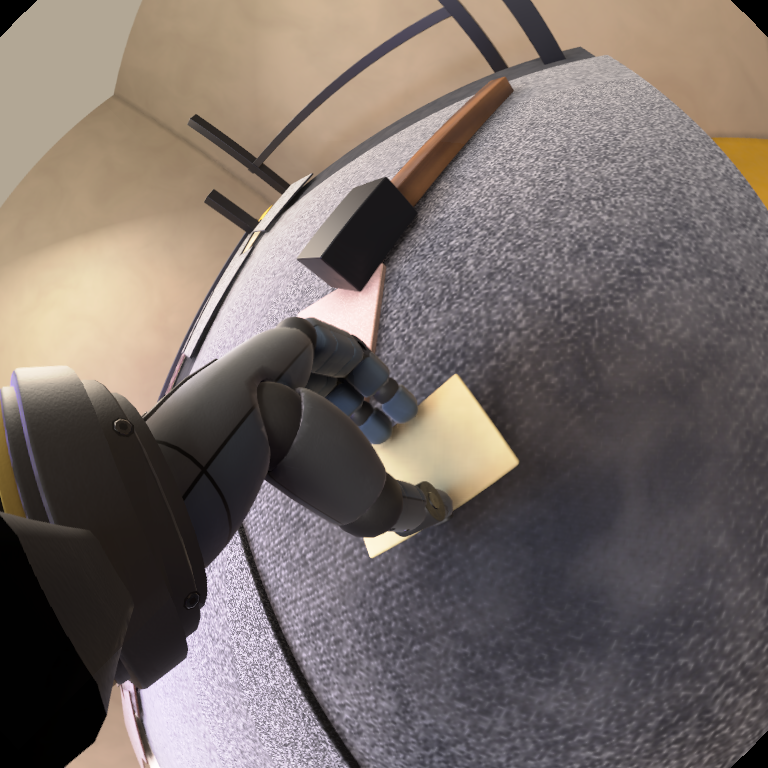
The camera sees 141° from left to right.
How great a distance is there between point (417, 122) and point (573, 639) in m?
0.861

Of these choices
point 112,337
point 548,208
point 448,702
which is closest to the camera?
point 448,702

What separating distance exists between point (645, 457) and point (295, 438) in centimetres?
15.3

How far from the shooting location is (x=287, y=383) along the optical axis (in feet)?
0.274

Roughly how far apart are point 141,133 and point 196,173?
2.115ft

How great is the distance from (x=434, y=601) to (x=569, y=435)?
4.68 inches

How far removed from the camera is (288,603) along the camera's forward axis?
8.38 inches

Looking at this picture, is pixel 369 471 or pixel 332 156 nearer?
pixel 369 471

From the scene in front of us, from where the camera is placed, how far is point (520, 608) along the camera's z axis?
0.117 m

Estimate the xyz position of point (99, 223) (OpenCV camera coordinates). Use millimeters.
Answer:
(-1880, -1061, 1245)

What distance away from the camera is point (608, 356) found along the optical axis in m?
0.141

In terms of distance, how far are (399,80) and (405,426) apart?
1857mm

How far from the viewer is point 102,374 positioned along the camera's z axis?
1.379m

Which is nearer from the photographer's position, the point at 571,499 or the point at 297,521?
the point at 571,499

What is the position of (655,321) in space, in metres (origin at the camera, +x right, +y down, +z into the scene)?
(0.153, -0.035, 0.126)

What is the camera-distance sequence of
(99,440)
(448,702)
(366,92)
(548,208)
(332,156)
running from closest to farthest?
1. (99,440)
2. (448,702)
3. (548,208)
4. (366,92)
5. (332,156)

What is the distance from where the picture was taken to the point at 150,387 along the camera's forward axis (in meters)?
1.628

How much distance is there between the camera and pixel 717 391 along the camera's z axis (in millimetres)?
91

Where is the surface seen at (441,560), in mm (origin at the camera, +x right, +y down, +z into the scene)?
(33, 101, 157)

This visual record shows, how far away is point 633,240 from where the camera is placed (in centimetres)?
14.8

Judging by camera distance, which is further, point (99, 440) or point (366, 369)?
point (366, 369)

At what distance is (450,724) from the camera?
97 millimetres

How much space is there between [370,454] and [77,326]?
223.9 cm
